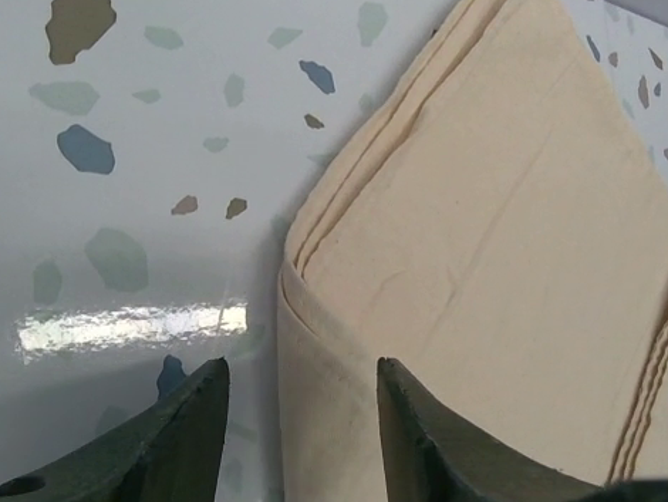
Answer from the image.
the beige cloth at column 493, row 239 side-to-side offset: right 8 centimetres
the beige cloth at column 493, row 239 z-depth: 24 centimetres
